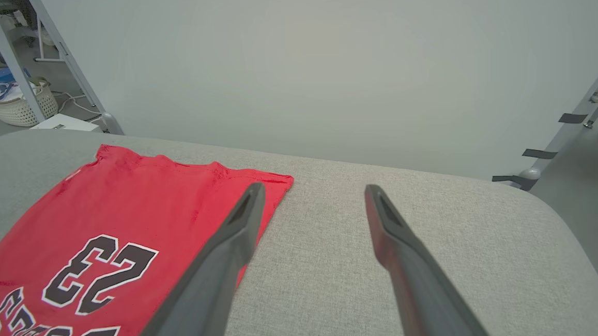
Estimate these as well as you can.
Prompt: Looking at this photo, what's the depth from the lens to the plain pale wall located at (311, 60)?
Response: 50.7 centimeters

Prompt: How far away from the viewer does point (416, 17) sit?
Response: 40.8 centimeters

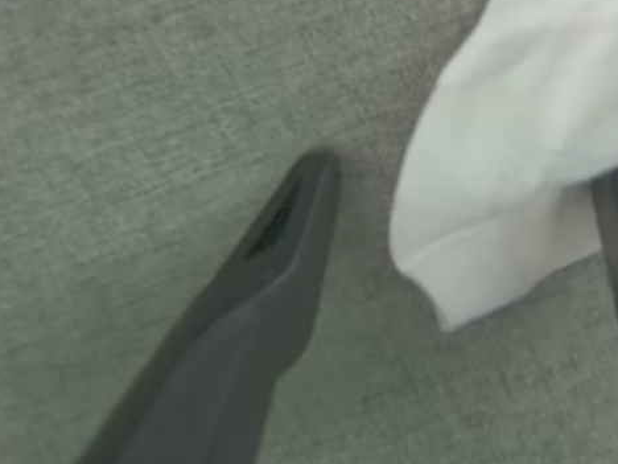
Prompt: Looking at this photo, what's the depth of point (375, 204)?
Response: 9.7 centimeters

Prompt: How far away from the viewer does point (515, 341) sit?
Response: 10.2 centimeters

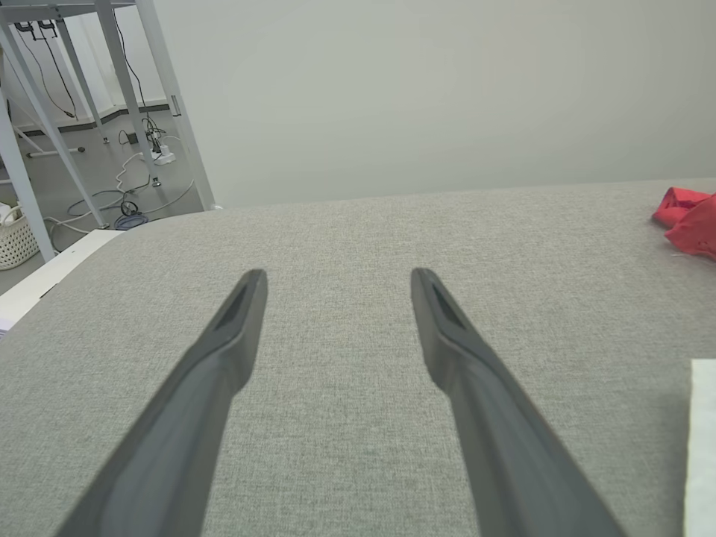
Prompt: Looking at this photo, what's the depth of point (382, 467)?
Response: 18.3 centimeters

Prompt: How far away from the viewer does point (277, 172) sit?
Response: 66.8 centimeters

